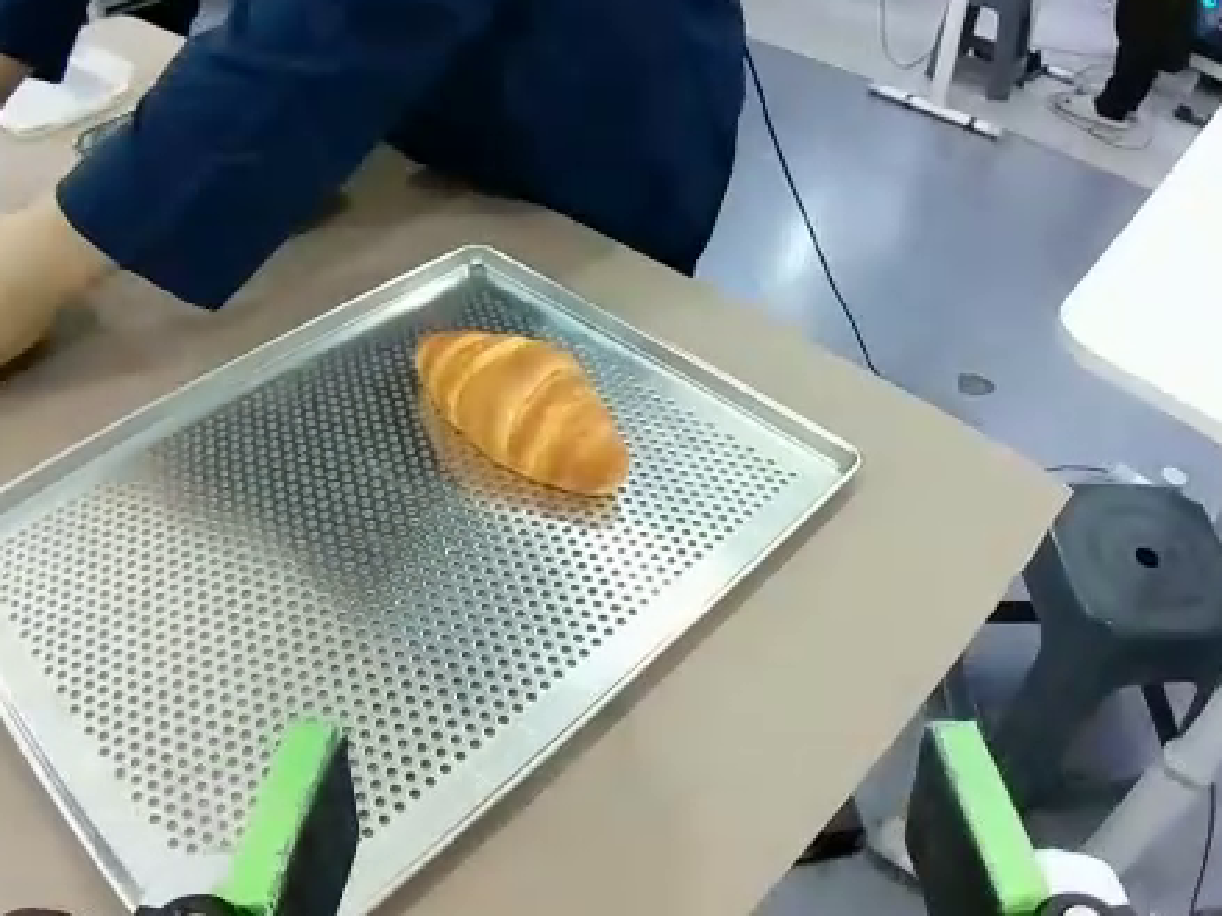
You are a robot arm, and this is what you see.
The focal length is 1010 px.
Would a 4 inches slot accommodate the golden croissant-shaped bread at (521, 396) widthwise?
yep
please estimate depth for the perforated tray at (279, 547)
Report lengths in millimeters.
462 millimeters
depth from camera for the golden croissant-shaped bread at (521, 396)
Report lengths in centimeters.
49.1 centimeters
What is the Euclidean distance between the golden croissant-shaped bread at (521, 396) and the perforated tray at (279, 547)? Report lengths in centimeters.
13.9 centimeters
